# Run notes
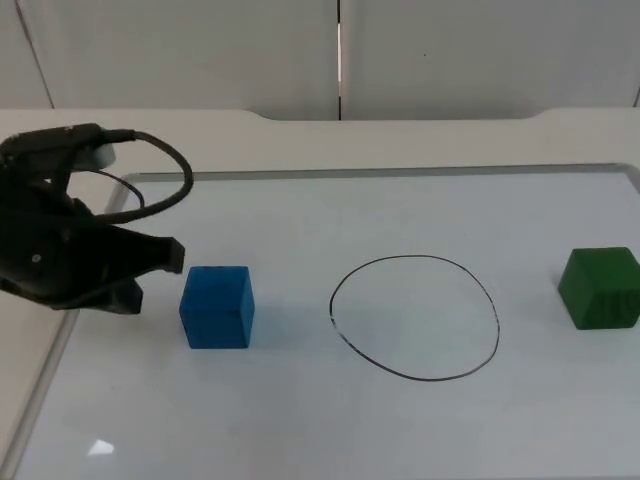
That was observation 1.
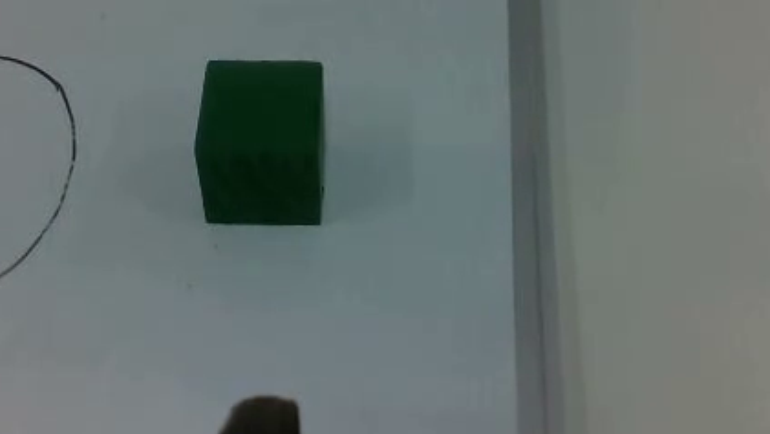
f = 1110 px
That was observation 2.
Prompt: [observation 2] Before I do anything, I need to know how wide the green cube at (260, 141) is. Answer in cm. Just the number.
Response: 5.0

